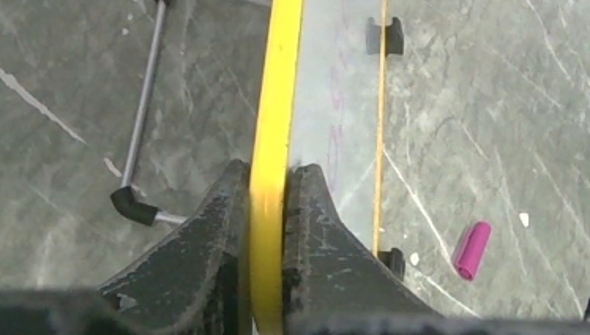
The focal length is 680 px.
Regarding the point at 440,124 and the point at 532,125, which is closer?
the point at 440,124

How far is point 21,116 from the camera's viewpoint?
351 mm

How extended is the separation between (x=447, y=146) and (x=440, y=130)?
0.039 ft

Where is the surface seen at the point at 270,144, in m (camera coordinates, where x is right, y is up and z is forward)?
(-0.004, 0.005, 0.127)

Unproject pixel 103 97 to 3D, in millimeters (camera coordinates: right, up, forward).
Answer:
(-105, 39, 375)

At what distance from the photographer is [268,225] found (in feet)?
0.354

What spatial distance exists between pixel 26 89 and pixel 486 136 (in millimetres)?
319

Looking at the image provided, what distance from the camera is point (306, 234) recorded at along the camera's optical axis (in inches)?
4.03

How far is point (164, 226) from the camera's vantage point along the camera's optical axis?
0.367 meters

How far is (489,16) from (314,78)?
43.1 centimetres

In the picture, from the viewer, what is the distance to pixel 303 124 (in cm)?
14.9

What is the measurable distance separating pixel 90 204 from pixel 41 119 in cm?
5.2

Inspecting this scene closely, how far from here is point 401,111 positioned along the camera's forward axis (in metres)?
0.474

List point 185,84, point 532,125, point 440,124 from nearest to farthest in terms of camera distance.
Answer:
point 185,84, point 440,124, point 532,125

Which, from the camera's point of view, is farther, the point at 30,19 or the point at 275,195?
the point at 30,19

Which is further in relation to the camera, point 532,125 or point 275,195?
point 532,125

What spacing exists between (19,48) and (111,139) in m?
0.069

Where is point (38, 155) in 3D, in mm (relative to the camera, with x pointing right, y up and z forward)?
(-130, 7, 349)

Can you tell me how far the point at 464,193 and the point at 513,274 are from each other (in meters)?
0.063

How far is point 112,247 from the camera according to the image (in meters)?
0.352

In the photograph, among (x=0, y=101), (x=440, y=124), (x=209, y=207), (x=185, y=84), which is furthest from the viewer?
(x=440, y=124)

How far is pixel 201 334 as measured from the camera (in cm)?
6.5

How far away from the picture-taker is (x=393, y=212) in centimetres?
44.3
